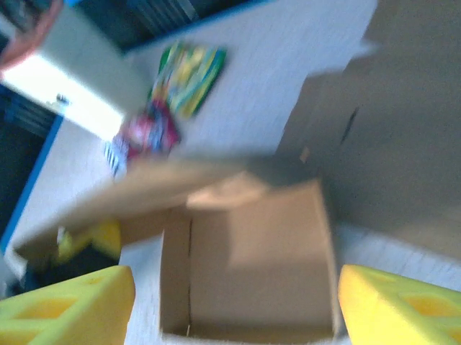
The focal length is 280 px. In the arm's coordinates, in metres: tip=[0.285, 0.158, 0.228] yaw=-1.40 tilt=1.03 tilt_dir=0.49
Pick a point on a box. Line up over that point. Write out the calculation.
Box: pixel (248, 274)
Going straight down, the gripper lands at: (345, 308)
Error right in the image ≈ -0.098 m
Error up in the image ≈ 0.038 m
Image right, in the arm's axes = (cos(yaw), sin(yaw)) = (cos(-1.40), sin(-1.40)) = (0.170, -0.985)
Image up, in the arm's axes = (-sin(yaw), cos(yaw)) = (0.985, 0.170)
Move = error right × image right + error up × image up = -0.098 × (0.170, -0.985) + 0.038 × (0.985, 0.170) = (0.021, 0.103) m
Goal = tip + move = (0.285, 0.158) + (0.021, 0.103) = (0.306, 0.261) m
Distance to move = √(0.021² + 0.103²) = 0.105 m
Already lined up (within 0.02 m)? 0.105 ≥ 0.02, so no
